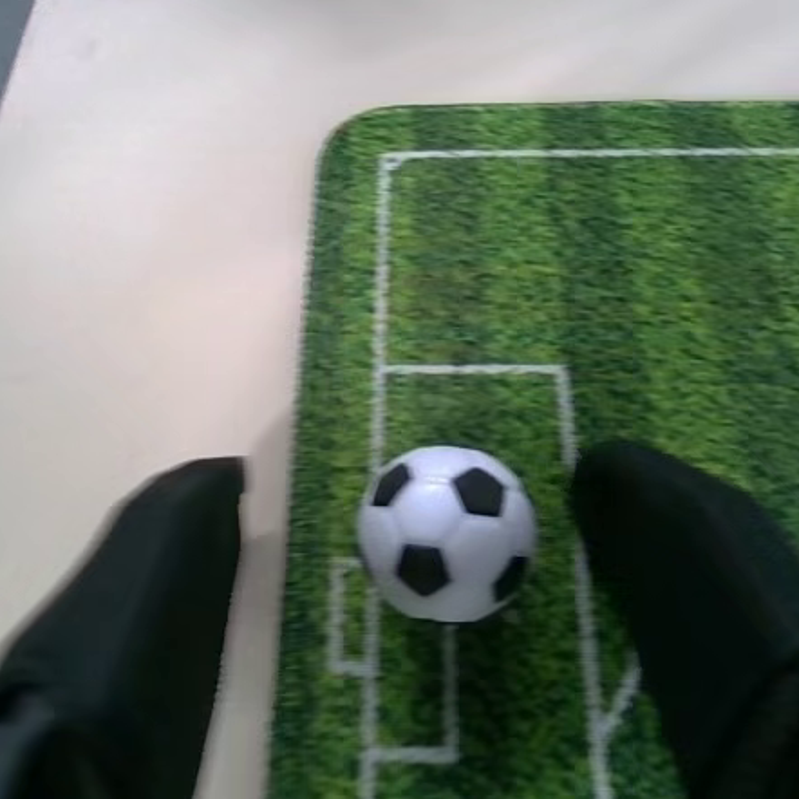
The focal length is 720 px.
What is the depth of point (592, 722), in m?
0.090
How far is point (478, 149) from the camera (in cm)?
13.2
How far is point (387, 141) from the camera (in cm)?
13.4
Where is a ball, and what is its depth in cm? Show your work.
Position in the image: (447, 532)
Opposite edges: (358, 535), (535, 535)
Size in the image = 535 - 358 = 177 px
Physical size ≈ 2.3 cm
Distance from the camera = focal length * physical size / size in the image = 720 * 2.3 / 177 = 9.4 cm
